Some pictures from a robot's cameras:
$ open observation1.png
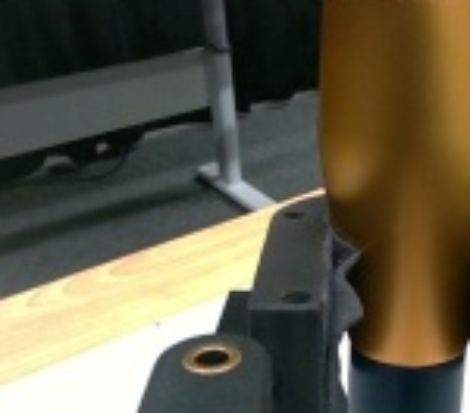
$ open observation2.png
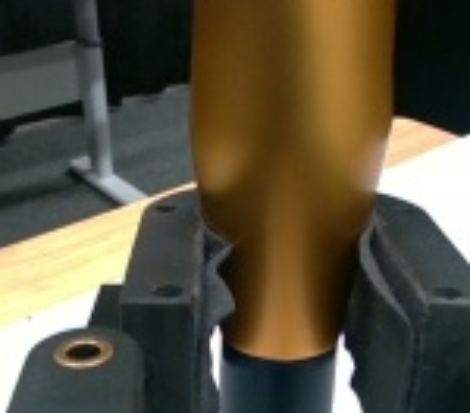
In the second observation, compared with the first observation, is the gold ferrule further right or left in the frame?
Left.
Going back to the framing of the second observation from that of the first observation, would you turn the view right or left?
Right.
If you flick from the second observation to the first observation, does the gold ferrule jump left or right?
Right.
